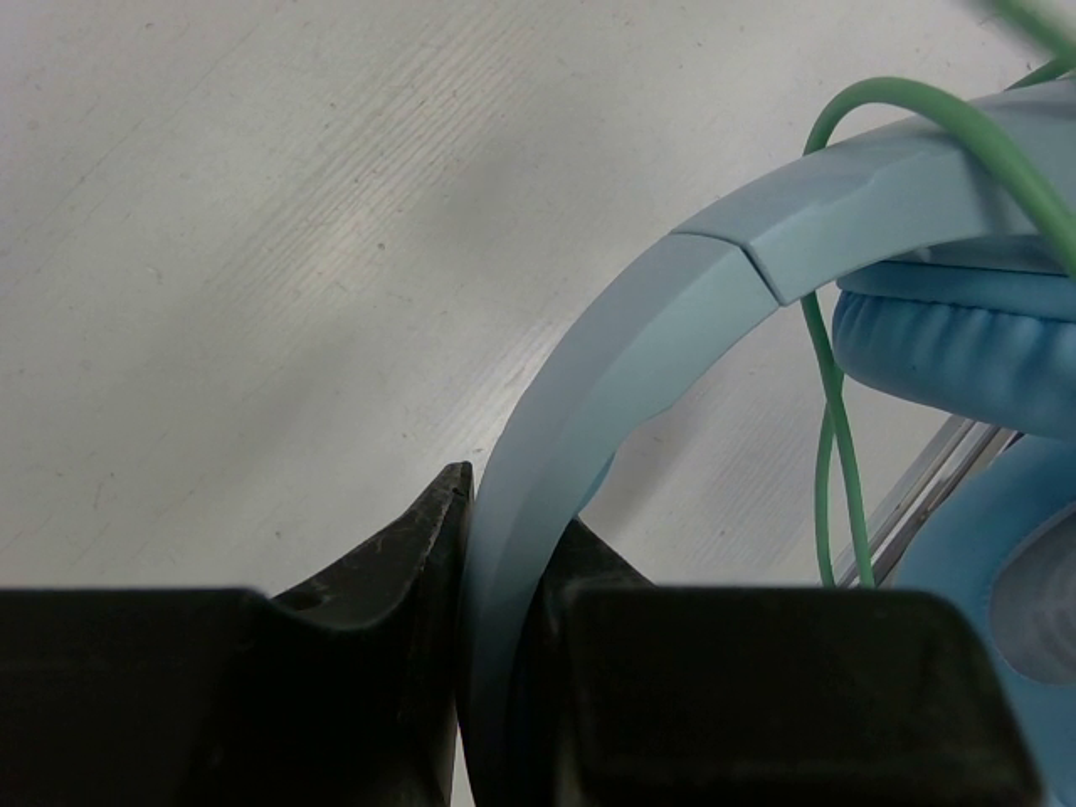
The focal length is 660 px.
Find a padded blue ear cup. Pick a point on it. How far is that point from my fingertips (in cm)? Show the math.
Where the fingertips would meet: at (501, 484), depth: about 14.9 cm
Padded blue ear cup: at (972, 343), depth: about 9.4 cm
Forward = object depth - fingertip depth = 9.4 - 14.9 = -5.5 cm
Right of the fingertips: about 7.0 cm
Down from the fingertips: about -2.6 cm
Total distance = sqrt(forward^2 + right^2 + down^2) = sqrt((-5.5)^2 + 7.0^2 + (-2.6)^2) = 9.3 cm
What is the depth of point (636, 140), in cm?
30.3
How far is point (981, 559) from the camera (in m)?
0.146
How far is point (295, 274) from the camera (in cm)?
27.3
